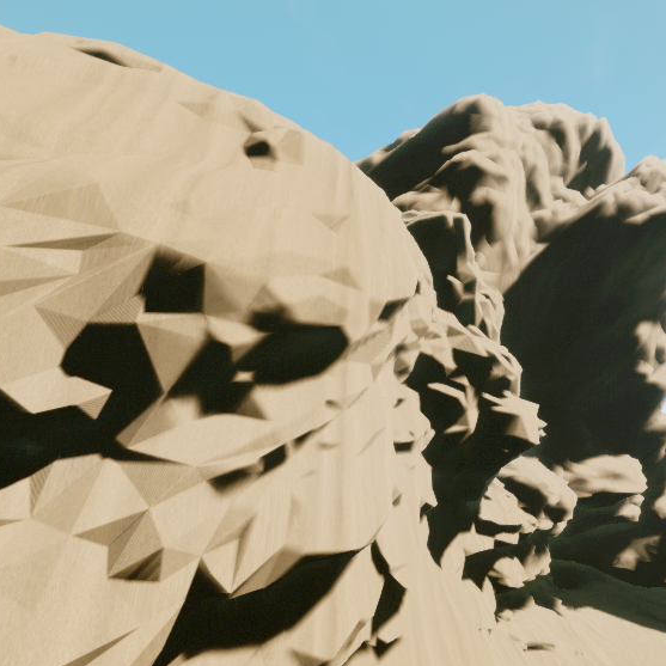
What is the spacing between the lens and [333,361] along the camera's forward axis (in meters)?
7.23

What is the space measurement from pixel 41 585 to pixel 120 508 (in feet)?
3.11

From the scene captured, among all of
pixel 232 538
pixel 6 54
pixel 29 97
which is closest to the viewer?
pixel 232 538

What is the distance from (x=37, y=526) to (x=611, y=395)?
35184 millimetres

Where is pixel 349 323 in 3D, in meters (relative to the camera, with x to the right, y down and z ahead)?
(0.31, -0.18, 6.83)

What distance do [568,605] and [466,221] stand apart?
93.9ft

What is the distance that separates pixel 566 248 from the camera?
2546cm

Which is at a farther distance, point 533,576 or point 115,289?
point 533,576

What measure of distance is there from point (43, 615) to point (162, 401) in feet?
8.05

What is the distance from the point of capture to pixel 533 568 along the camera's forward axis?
21.4 metres

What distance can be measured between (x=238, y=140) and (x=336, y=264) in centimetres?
460

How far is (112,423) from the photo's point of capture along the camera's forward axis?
210 inches

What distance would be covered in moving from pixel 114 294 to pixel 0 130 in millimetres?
3749

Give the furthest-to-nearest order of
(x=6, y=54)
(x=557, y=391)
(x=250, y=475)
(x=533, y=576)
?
(x=557, y=391)
(x=533, y=576)
(x=6, y=54)
(x=250, y=475)

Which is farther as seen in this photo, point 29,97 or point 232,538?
point 29,97

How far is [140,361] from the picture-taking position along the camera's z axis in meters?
5.24

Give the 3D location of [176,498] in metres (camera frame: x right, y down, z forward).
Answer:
(-2.07, 2.19, 5.25)

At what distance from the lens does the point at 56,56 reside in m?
7.91

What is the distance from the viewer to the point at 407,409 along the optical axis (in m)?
12.2

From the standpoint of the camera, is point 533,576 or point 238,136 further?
point 533,576

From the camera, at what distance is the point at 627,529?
31431mm

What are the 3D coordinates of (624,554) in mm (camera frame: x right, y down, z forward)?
(22970, 17355, 29442)

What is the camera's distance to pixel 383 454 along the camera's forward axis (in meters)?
8.93
